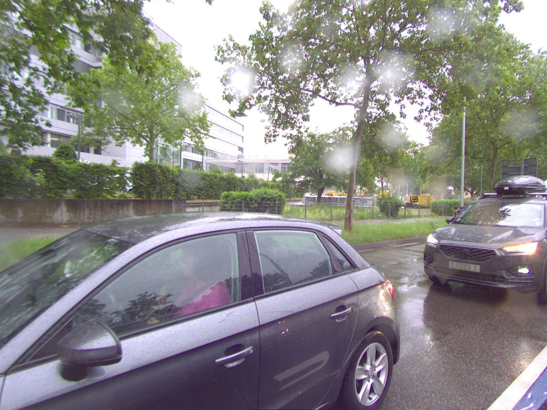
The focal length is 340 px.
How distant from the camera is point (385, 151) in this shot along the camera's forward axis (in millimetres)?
15470

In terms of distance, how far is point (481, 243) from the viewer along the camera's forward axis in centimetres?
511

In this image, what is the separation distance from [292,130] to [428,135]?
1374 centimetres

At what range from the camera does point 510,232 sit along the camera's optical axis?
5.26 meters

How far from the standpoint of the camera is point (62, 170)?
1543 cm

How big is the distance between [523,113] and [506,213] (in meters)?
17.4

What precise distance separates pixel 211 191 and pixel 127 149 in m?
33.8

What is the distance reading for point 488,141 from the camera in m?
22.1

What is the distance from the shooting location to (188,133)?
113 feet

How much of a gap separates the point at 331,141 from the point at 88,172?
24.7m

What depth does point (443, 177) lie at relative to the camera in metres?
46.5

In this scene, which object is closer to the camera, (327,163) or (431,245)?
(431,245)

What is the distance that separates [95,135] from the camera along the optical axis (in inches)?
1156

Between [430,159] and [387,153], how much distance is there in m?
10.8

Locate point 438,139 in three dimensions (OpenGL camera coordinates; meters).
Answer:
(12.06, 4.63, -24.38)

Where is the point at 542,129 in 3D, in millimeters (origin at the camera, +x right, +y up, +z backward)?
(18664, 5043, -22856)

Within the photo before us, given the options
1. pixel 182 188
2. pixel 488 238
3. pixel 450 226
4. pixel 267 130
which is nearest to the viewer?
pixel 488 238

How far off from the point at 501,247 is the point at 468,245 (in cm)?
43

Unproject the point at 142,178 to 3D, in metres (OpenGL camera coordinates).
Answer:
(-6.73, 1.32, -17.64)

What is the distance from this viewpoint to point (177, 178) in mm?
20354

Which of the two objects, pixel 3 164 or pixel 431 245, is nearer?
pixel 431 245

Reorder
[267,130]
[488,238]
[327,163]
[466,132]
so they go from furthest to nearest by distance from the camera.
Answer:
[327,163] → [466,132] → [267,130] → [488,238]

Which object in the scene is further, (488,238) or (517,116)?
(517,116)
